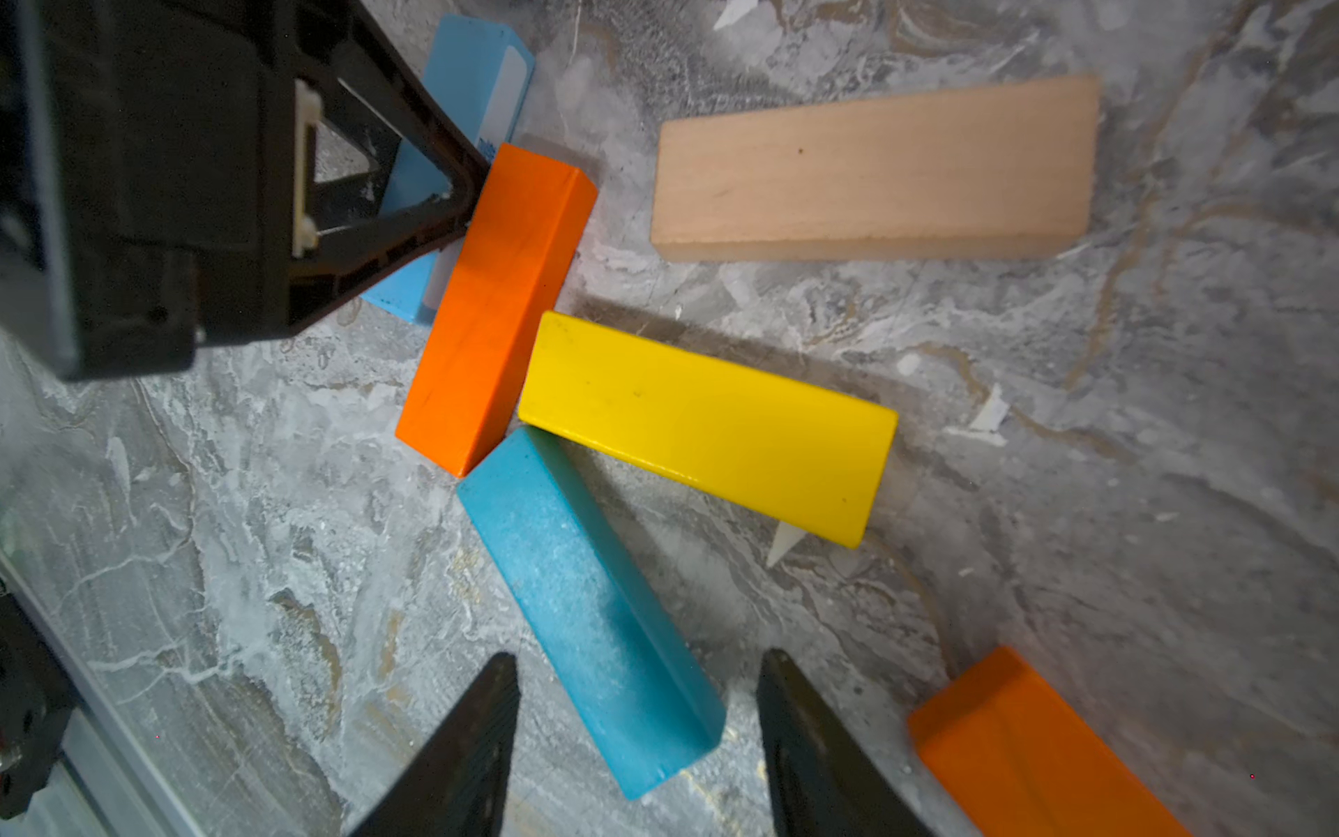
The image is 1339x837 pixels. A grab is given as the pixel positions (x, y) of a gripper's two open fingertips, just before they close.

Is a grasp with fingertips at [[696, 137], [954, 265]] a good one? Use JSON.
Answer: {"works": false, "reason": "too_narrow"}

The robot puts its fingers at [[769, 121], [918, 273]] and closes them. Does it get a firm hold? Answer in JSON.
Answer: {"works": false, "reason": "too_narrow"}

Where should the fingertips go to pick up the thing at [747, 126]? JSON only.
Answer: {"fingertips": [[829, 307], [849, 80]]}

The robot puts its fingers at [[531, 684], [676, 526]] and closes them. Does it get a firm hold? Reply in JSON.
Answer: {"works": true}

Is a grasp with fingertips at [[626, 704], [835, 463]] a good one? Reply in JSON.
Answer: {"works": false, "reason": "too_narrow"}

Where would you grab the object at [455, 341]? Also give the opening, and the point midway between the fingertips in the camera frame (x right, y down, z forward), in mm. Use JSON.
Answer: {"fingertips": [[451, 499], [621, 287]], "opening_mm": 83, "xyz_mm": [-34, -4, 142]}

